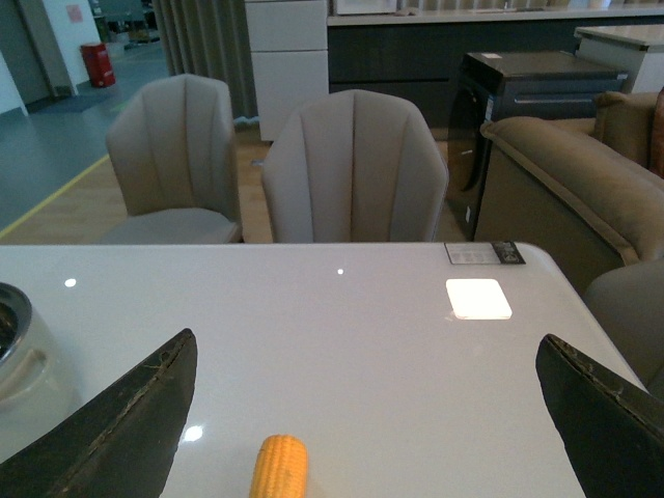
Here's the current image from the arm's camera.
Am I right that point (369, 416) is closer to the camera than point (297, 447), or not? no
For this image, determine the depth of point (12, 364). 38.4 centimetres
Let me check the distance from point (369, 416) to point (266, 408). 12.6 centimetres
Which is closer: point (266, 408), point (184, 378)? point (184, 378)
camera distance: point (237, 407) less than point (394, 114)? yes
Calculate the distance from point (12, 364) to point (394, 114). 87.0 centimetres
